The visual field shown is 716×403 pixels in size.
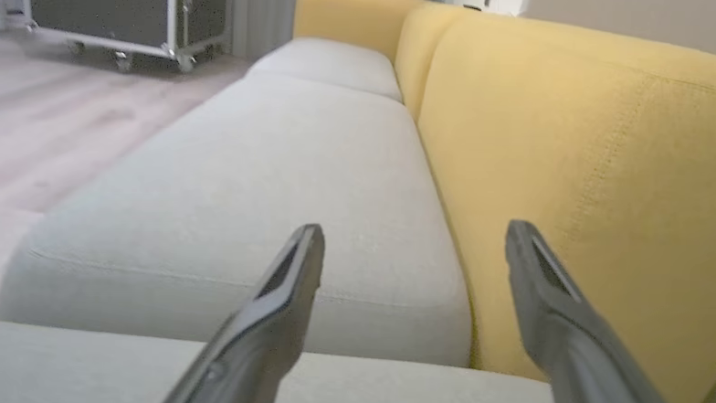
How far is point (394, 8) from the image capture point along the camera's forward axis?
2434 millimetres

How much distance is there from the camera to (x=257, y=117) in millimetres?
966

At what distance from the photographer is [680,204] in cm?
41.1

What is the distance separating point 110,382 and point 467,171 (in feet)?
1.980

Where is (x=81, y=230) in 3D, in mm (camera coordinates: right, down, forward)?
(-317, 34, 554)

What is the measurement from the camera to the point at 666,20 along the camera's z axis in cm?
77.5

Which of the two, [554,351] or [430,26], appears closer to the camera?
[554,351]

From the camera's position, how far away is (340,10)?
2.489m

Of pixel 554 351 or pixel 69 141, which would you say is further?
pixel 69 141

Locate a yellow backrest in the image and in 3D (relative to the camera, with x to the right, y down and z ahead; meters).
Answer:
[608, 183], at (0.248, -0.018, 0.421)

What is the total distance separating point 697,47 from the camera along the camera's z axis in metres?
0.683

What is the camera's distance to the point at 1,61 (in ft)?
7.441

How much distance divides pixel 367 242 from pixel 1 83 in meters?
2.098

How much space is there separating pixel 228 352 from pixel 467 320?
1.773 feet

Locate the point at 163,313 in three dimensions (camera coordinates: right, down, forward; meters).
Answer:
(-0.217, 0.127, 0.533)

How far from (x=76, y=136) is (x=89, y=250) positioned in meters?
1.307

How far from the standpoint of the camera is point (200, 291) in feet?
1.755

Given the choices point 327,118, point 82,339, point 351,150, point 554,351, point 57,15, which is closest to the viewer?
point 554,351
